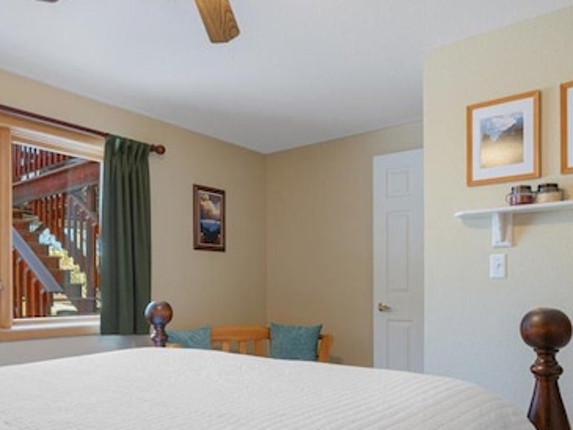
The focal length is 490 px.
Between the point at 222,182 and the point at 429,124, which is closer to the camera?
the point at 429,124

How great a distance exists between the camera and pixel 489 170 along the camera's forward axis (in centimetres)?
254

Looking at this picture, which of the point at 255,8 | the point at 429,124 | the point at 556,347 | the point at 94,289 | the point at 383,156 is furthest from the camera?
the point at 383,156

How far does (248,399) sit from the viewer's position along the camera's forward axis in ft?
3.42

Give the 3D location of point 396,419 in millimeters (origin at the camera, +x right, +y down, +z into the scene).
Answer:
(207, 390, 898)

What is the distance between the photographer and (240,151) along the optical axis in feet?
14.7

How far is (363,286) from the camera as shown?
399cm

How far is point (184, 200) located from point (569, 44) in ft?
8.64

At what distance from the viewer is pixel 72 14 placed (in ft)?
7.58

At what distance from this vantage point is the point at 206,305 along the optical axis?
3.91m

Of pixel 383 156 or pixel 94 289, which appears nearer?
pixel 94 289

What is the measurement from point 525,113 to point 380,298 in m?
1.85

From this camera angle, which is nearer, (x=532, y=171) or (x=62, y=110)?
(x=532, y=171)

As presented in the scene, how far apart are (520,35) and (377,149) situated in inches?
63.3

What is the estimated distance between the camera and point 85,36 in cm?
251

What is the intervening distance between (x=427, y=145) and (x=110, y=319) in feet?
7.25

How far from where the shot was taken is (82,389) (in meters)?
1.16

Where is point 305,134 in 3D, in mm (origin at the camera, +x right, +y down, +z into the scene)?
(149, -664, 4196)

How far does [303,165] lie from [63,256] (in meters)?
2.22

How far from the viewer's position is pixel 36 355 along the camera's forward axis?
2734 mm

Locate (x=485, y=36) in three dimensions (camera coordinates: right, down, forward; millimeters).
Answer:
(1000, -887, 2617)

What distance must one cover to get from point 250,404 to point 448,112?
2155 millimetres

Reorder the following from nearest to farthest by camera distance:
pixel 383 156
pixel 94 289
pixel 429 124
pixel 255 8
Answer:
pixel 255 8 → pixel 429 124 → pixel 94 289 → pixel 383 156
